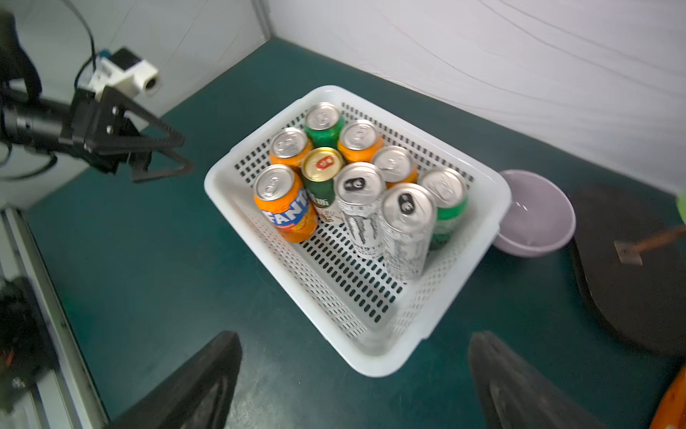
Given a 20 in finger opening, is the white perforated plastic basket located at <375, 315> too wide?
No
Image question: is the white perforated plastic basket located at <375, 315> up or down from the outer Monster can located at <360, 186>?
down
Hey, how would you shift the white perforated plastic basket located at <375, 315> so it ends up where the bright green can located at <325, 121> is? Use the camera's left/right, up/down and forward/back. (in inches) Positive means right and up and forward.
[-2.8, 10.3, 1.3]
